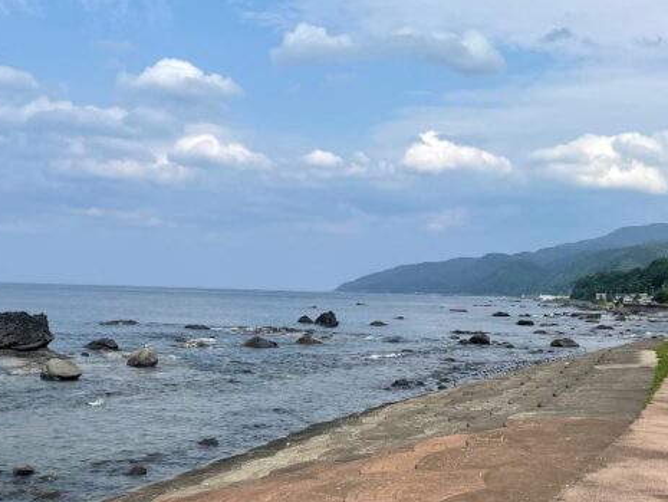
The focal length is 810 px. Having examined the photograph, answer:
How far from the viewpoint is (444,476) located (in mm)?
12869

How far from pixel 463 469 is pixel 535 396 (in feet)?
47.0

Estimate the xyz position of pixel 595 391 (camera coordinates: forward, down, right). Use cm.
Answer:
(2536, 416, 758)

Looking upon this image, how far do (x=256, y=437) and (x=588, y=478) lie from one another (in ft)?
52.2

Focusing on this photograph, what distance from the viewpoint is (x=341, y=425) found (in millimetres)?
27252

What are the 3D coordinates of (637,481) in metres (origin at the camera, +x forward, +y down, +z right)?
(11.72, 3.11, 4.03)

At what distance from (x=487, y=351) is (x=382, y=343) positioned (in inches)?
426

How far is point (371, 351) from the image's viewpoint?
212ft

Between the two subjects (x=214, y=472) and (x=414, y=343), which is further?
(x=414, y=343)

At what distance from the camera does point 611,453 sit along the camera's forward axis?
13.9 metres

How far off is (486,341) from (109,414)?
50.6 meters

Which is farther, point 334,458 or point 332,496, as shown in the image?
point 334,458

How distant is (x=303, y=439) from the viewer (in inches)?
978

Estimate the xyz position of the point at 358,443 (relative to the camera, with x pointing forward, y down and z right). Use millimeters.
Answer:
(21080, 4923, 567)

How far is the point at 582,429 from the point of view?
17382 millimetres

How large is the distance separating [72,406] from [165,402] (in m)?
4.04

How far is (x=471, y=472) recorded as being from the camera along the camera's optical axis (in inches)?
513

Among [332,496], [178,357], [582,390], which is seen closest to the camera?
[332,496]

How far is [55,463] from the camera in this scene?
68.9 ft

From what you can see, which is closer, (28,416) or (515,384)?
(28,416)

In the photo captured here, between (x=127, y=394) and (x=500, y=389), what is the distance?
15.7 meters

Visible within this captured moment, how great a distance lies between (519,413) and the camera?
21.8 meters

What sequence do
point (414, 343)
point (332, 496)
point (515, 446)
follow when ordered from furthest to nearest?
1. point (414, 343)
2. point (515, 446)
3. point (332, 496)
